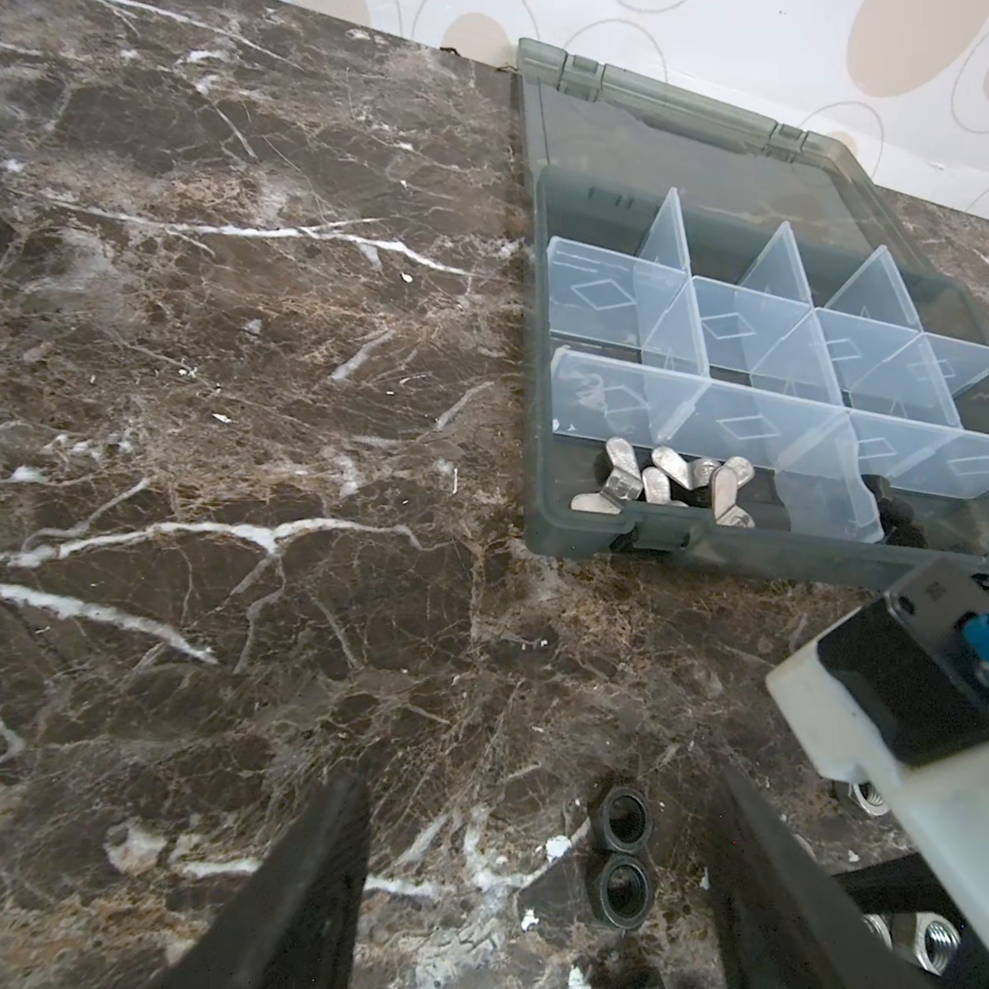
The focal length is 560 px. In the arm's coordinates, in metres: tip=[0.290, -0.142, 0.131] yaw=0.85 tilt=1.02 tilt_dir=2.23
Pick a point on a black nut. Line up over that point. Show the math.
Black nut: pixel (620, 877)
Going straight down, the gripper lands at: (435, 820)
Offset right in the picture ≈ 0.068 m
Offset up in the picture ≈ -0.017 m
Picture right, in the arm's axes = (cos(yaw), sin(yaw)) = (cos(0.85), sin(0.85)) = (0.660, 0.751)
Picture up, in the arm's axes = (-sin(yaw), cos(yaw)) = (-0.751, 0.660)
Move = offset right · picture right + offset up · picture up = 0.068 · (0.660, 0.751) + (-0.017) · (-0.751, 0.660) = (0.058, 0.040) m
New position = tip + move = (0.290, -0.142) + (0.058, 0.040) = (0.348, -0.102) m
Length of the move = √(0.058² + 0.040²) = 0.070 m
Already lined up (within 0.02 m)? 0.070 ≥ 0.02, so no
